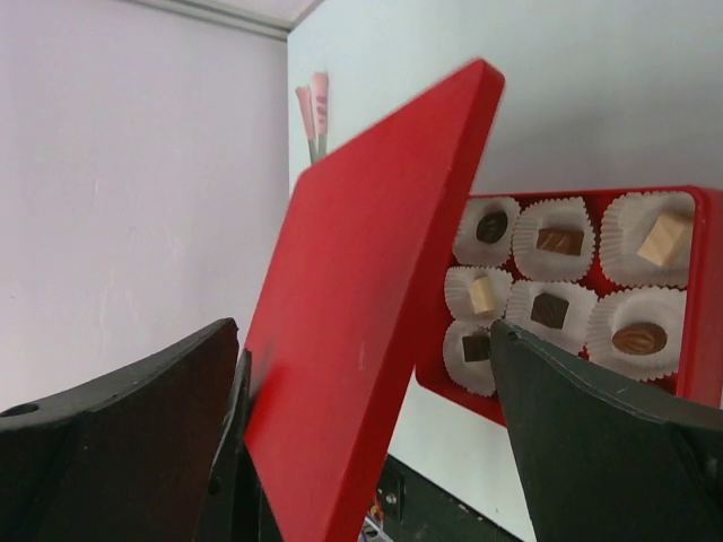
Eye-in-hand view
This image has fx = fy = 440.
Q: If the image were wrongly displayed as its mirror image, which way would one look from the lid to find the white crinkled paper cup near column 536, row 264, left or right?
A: left
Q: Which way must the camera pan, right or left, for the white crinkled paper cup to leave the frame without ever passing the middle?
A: left
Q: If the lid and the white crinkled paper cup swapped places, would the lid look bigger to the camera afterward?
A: no
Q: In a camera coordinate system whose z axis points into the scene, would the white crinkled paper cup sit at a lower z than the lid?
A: no
